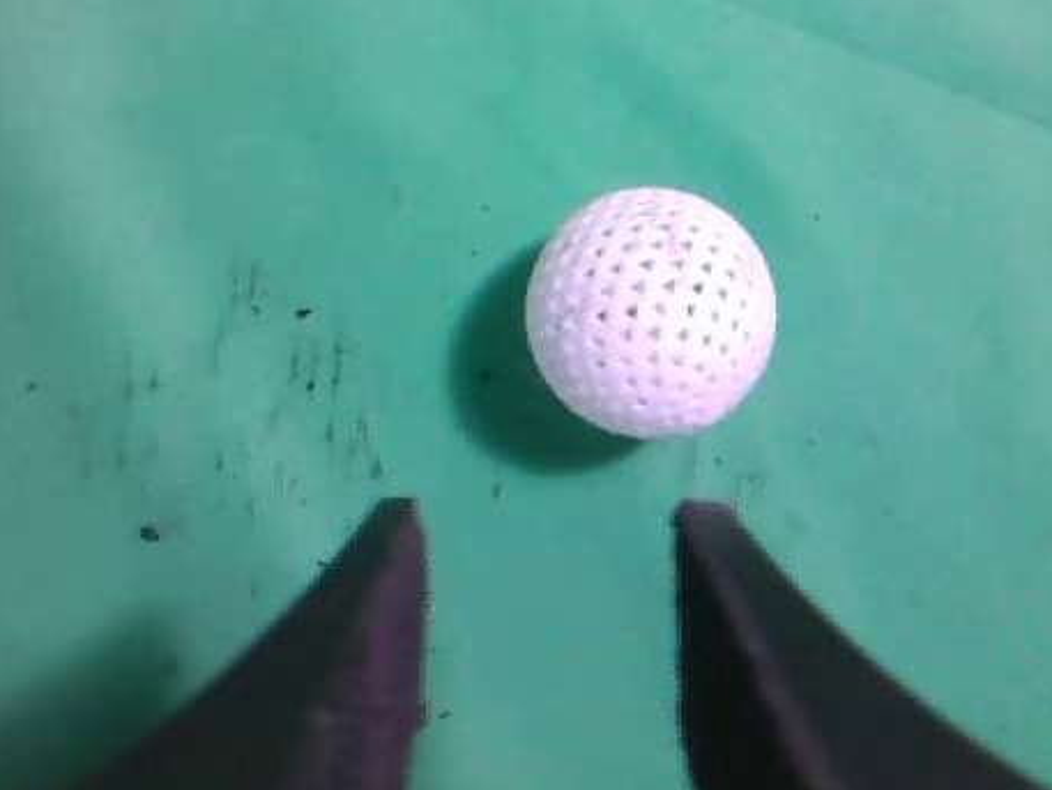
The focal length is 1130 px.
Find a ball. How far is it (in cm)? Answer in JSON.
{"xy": [650, 314], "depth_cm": 17.1}
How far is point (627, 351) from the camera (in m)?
0.171
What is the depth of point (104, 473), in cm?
20.9
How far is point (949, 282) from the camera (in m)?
0.210
